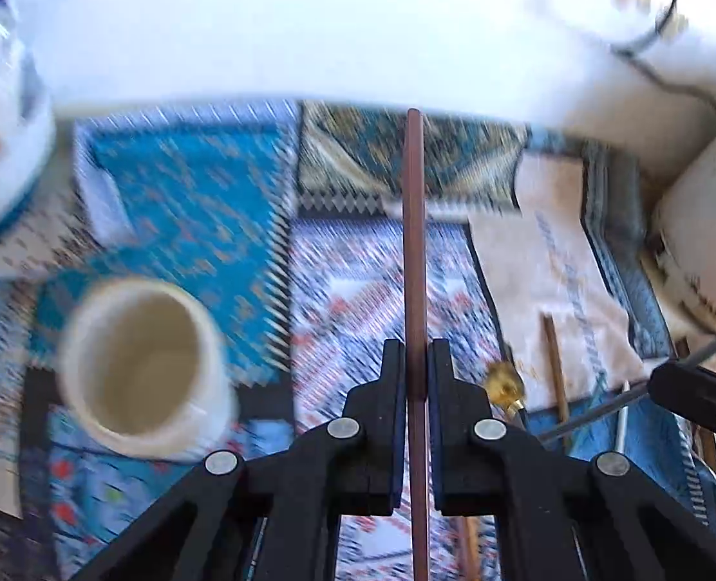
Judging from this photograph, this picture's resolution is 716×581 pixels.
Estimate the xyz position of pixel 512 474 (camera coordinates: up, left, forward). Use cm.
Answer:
(-3.5, -2.7, 6.5)

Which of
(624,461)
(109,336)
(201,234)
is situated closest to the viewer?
(624,461)

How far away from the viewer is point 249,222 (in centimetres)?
33.4

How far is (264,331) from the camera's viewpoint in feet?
0.95

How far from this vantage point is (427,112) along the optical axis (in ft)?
1.18

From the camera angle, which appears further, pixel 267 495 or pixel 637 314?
pixel 637 314

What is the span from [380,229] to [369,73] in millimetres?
146

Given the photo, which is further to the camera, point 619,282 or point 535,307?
point 619,282

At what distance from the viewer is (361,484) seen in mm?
73

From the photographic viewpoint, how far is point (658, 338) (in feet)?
1.16

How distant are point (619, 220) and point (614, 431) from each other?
0.25 m

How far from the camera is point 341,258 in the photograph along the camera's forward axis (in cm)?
33.3

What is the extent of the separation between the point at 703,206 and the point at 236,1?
1.732 feet

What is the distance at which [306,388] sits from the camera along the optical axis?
0.27 metres

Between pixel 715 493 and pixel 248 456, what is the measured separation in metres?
0.43

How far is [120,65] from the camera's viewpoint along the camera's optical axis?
281mm

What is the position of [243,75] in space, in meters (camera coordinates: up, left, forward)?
(0.191, 0.112, 0.313)

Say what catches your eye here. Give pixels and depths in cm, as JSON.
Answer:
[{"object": "slim brown chopstick", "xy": [415, 224], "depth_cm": 14.0}]
